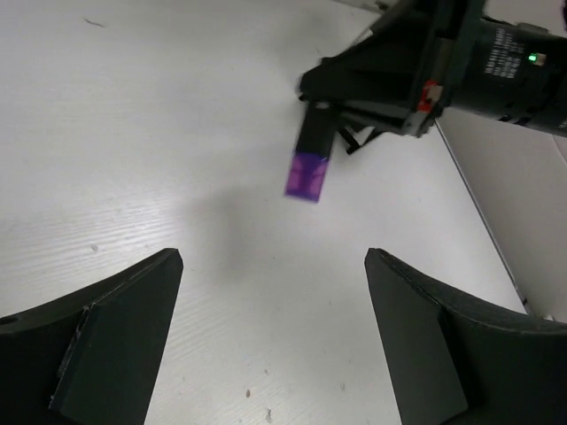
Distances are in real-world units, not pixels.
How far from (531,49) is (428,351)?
209 mm

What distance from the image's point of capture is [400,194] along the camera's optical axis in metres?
0.529

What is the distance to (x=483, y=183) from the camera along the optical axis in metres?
0.713

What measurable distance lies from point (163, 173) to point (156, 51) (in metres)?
0.141

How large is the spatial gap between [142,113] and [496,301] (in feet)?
2.009

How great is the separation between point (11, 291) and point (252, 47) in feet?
1.231

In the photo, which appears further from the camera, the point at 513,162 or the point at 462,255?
the point at 513,162

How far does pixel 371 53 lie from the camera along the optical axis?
229mm

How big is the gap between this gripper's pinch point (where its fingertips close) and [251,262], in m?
0.193

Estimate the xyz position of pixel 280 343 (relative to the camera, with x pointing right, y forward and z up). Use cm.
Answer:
(-0.5, 32.7, -11.9)

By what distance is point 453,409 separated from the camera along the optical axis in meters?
0.076

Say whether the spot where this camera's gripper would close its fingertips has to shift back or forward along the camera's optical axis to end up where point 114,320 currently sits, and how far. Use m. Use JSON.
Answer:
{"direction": "back", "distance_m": 0.057}

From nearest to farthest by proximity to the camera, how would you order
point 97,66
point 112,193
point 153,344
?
point 153,344 < point 112,193 < point 97,66

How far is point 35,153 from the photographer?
0.262 m

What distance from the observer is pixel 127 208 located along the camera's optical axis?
0.287 meters

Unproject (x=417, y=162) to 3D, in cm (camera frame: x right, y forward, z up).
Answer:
(22.6, 59.4, 9.5)

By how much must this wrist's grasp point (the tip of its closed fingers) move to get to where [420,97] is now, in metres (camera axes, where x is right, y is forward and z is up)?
(0.088, 0.061, 0.089)

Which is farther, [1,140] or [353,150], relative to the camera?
[353,150]

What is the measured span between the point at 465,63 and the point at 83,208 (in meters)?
0.284

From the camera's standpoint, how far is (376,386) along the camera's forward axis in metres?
0.376

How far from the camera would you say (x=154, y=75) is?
0.347 metres

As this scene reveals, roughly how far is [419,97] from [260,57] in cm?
29.7

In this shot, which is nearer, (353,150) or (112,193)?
(112,193)

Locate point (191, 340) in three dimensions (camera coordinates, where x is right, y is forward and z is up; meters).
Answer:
(-0.077, 0.282, -0.100)

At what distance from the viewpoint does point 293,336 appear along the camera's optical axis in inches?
13.29

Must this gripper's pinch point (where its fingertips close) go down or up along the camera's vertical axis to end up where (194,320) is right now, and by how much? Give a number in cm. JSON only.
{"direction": "down", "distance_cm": 7.0}

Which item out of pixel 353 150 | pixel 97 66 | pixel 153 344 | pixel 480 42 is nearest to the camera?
pixel 153 344
